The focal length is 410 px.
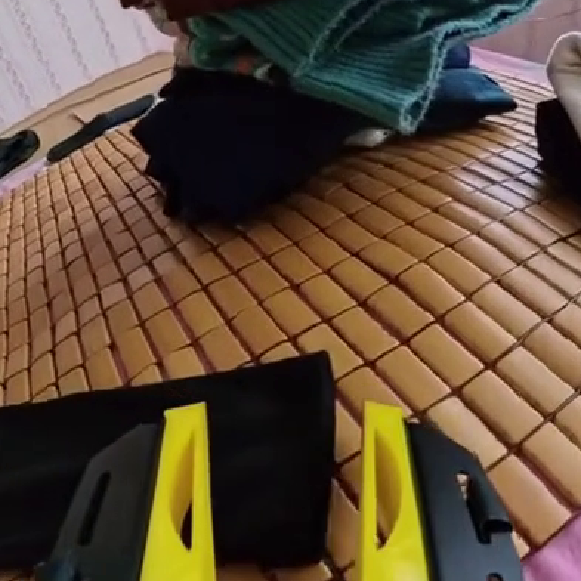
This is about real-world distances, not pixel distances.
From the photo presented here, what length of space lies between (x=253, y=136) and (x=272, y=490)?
284 millimetres

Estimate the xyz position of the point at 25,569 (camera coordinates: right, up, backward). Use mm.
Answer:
(-143, -137, -155)

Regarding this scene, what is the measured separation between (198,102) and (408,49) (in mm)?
181

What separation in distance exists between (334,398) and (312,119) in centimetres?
24.7

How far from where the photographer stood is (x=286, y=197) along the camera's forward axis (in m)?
0.362

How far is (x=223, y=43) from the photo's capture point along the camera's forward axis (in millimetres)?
324

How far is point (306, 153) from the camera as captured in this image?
35.1cm

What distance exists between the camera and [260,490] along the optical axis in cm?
16.7

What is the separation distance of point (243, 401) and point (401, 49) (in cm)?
28.4

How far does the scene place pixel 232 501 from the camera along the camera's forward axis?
164 millimetres

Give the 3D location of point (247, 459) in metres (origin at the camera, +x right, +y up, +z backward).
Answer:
(-0.020, -0.077, -0.179)

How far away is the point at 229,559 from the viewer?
14.7 centimetres

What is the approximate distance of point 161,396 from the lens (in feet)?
0.718

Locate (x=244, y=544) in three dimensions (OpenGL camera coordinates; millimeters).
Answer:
(-20, -104, -148)

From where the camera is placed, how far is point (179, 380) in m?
0.225

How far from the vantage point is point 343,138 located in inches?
14.32
